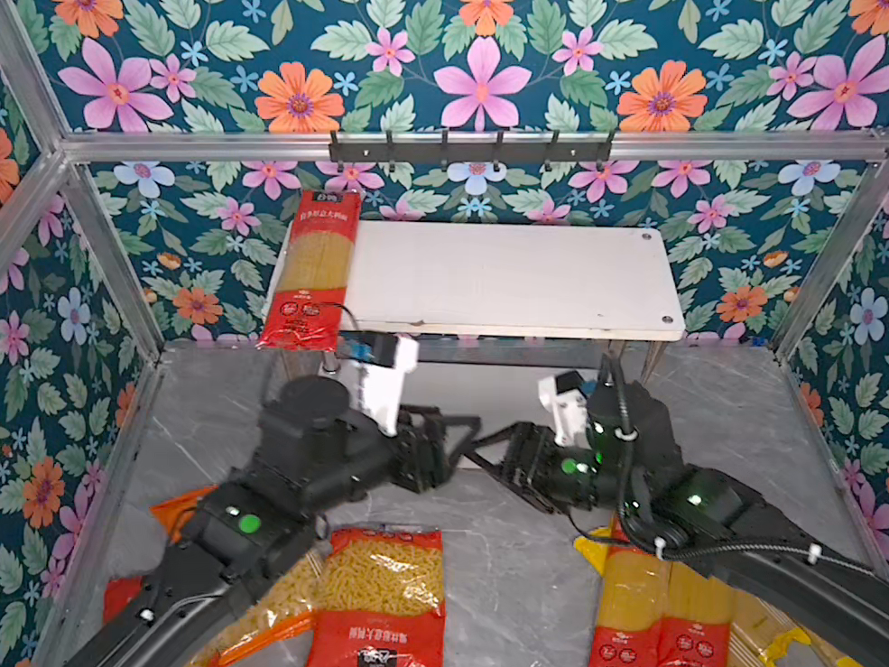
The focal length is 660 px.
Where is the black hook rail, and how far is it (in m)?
(390, 153), 0.938 m
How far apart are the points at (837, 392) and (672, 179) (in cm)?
46.9
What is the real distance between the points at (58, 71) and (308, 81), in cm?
33.4
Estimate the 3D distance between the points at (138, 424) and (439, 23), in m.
0.81
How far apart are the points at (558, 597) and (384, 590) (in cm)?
24.3
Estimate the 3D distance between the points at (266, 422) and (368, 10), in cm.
59.9
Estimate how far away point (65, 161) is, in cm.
94.8
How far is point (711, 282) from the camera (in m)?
1.16
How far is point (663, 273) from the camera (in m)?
0.83
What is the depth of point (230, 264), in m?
1.13
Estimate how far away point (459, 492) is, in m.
1.01
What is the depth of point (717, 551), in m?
0.54
